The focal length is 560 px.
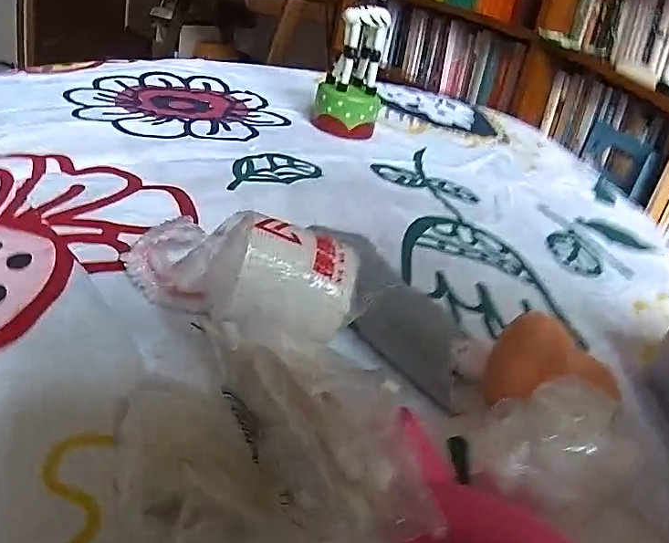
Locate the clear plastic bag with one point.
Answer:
(216, 494)

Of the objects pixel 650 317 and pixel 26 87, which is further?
pixel 26 87

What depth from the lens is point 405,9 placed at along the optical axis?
1600 mm

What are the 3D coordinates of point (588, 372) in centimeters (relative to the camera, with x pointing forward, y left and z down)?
(18.1, -8.9, 2.9)

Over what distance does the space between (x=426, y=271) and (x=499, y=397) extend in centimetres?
9.0

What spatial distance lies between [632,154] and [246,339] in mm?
1127

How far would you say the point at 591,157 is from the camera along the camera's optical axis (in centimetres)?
114.0

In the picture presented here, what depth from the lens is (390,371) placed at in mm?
194

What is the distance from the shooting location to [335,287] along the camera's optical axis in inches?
6.86

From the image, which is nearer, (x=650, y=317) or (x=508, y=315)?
(x=508, y=315)

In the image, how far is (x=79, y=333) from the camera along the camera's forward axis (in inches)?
6.78

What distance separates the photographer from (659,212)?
3.232 feet

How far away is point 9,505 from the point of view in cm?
11.5

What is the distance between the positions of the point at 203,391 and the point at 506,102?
1320 mm

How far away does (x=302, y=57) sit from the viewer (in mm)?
1952

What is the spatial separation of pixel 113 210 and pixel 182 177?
0.166ft

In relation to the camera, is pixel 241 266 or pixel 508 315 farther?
pixel 508 315

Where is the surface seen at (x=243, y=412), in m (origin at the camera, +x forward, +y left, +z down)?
(0.147, 0.024, 0.038)
